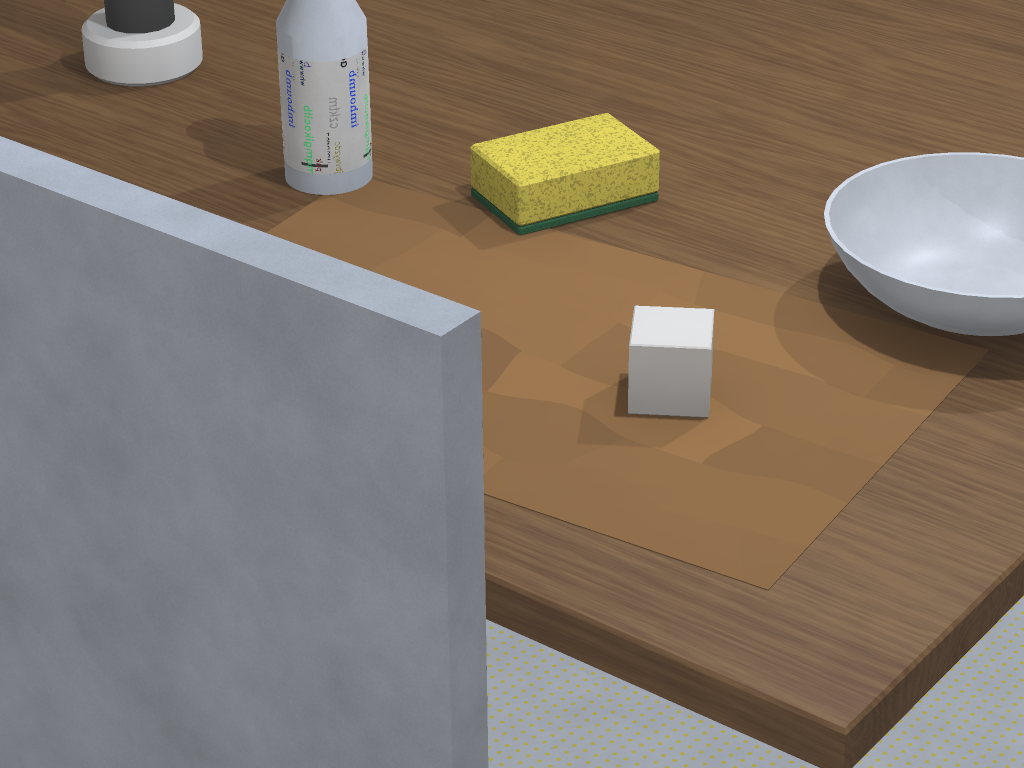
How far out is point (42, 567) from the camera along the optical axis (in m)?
0.965

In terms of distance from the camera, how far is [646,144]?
5.332 ft

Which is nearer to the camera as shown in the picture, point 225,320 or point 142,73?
point 225,320

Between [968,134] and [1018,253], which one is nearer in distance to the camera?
[1018,253]

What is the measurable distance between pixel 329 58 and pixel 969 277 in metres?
0.427

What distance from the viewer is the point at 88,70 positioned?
5.966 feet

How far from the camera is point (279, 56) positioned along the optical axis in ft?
5.312

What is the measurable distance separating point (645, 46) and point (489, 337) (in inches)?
17.79

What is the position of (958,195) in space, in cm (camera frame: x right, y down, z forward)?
(28.1, -11.8, 157.2)

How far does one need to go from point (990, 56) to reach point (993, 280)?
360 millimetres

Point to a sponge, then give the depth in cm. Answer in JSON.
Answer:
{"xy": [564, 173], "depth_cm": 159.1}

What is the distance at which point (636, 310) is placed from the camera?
4.648 ft

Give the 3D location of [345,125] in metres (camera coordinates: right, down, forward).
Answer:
(-0.108, -0.168, 1.628)

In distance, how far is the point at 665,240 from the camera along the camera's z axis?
1.590 meters

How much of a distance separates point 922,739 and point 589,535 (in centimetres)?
139.4

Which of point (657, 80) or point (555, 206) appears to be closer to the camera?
point (555, 206)

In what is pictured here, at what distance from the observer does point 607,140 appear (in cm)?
163.1

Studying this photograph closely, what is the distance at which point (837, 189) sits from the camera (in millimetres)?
1529
